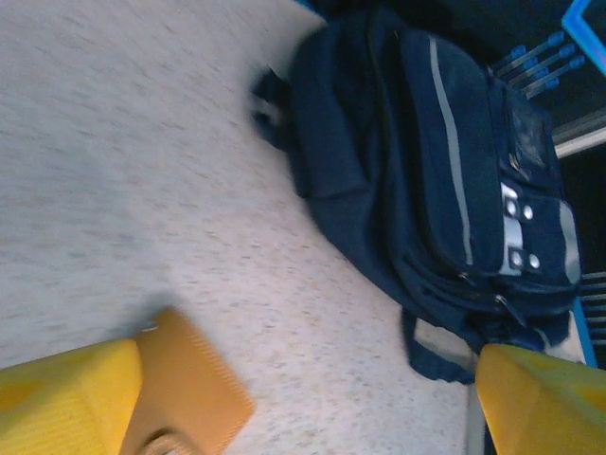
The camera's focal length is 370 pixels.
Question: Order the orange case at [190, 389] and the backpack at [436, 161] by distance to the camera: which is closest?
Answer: orange case

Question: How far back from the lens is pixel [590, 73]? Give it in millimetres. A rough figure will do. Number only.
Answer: 553

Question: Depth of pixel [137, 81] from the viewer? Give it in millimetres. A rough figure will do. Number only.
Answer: 244

